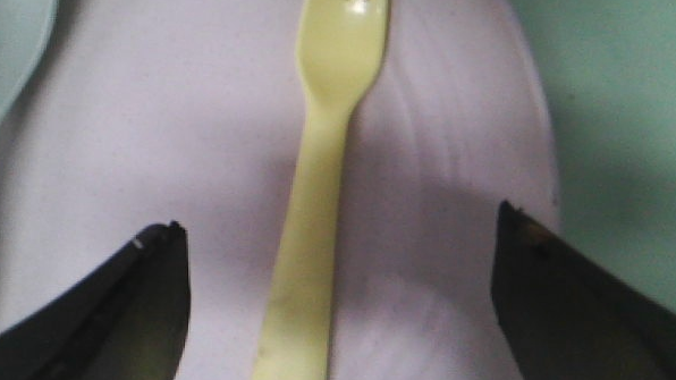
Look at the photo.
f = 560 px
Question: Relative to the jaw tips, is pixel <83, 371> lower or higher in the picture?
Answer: Pixel <83, 371> is lower in the picture.

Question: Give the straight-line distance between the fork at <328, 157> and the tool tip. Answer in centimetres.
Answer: Distance is 4.8 cm.

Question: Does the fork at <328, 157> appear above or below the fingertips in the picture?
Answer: The fork at <328, 157> appears above the fingertips in the picture.

